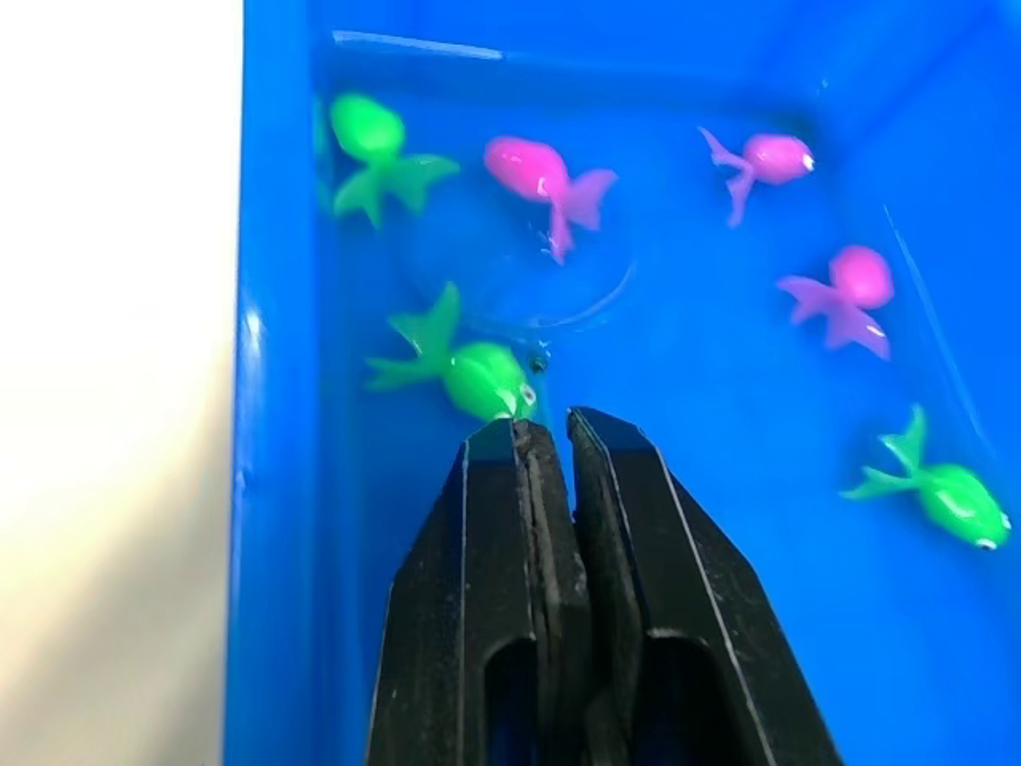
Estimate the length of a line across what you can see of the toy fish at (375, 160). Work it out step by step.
Actual size ≈ 2.8 cm
Endpoints: (334, 213), (403, 127)
Size in the image = √((403 − 334)² + (213 − 127)²) = 110 px
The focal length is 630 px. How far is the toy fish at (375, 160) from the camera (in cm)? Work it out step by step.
Depth = focal length × actual size ÷ size in the image = 630 × 2.8 ÷ 110 = 16.0 cm
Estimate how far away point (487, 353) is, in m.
0.141
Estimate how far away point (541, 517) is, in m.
0.069
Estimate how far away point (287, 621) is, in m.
0.072
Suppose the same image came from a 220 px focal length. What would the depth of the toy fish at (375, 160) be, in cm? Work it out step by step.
Depth = focal length × actual size ÷ size in the image = 220 × 2.8 ÷ 110 = 5.6 cm
